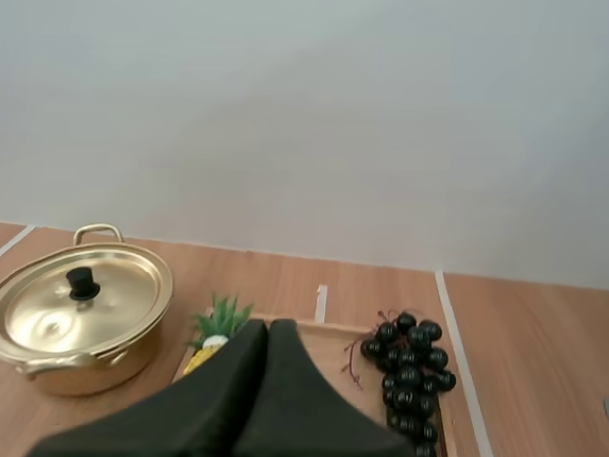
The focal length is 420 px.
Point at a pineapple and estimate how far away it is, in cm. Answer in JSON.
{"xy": [216, 327], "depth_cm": 40.0}
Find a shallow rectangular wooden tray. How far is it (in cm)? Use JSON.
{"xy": [325, 340], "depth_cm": 46.3}
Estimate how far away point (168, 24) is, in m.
0.447
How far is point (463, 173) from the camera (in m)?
0.516
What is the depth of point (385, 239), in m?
0.581
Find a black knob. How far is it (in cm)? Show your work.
Location: (84, 287)
Opposite edges: (75, 268), (87, 298)
Span in pixels = √((87 − 75)² + (298 − 268)²) = 32 px
Real span ≈ 3.2 cm
Depth = focal length × real span / span in pixels = 420 × 3.2 / 32 = 42.0 cm
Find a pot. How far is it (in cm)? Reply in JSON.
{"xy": [74, 317], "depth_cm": 38.1}
